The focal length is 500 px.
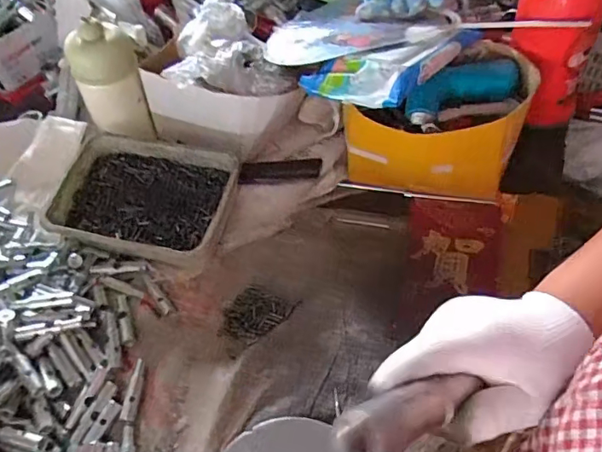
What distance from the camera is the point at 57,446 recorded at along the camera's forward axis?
38.6cm

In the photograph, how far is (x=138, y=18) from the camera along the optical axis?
56.0 cm

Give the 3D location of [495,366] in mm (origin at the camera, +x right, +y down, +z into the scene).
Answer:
(110, 79, 284)

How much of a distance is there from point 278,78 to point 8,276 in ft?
1.098

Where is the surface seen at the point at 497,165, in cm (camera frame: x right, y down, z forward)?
(18.6, -5.7, 47.5)

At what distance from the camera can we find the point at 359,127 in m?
0.477

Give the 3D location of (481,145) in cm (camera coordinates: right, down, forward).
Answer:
(16.3, -7.3, 45.5)

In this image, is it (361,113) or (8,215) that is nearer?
(361,113)

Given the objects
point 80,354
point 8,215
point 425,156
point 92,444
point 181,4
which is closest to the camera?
point 92,444

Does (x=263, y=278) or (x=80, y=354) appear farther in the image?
(x=263, y=278)

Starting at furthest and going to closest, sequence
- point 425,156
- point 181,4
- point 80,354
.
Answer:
point 181,4 → point 425,156 → point 80,354

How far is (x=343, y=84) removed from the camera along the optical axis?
458 millimetres

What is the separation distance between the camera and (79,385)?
0.413 m

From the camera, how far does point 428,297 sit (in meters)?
0.449

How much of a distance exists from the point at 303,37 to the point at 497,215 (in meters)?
0.281

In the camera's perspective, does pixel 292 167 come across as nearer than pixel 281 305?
No

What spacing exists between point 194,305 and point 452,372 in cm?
25.6

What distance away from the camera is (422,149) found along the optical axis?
462 millimetres

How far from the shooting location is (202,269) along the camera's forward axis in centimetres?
48.2

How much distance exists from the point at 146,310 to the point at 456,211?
31.5 centimetres

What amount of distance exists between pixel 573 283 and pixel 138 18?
1.657 ft

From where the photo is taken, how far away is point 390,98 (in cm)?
42.0

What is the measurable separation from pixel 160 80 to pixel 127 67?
0.043m
